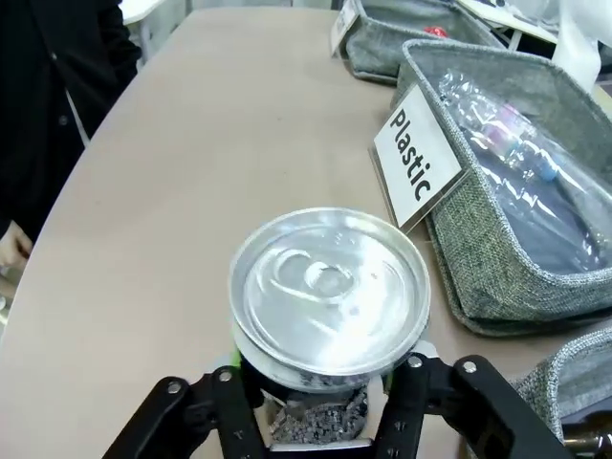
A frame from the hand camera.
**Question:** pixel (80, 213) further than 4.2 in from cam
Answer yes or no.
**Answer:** yes

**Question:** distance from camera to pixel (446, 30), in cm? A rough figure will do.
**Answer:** 58 cm

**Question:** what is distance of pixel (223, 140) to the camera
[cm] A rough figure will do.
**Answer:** 33 cm

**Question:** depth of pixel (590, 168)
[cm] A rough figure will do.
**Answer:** 29 cm

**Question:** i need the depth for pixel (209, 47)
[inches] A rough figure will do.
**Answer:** 19 in

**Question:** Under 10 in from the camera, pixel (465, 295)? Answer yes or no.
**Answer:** yes

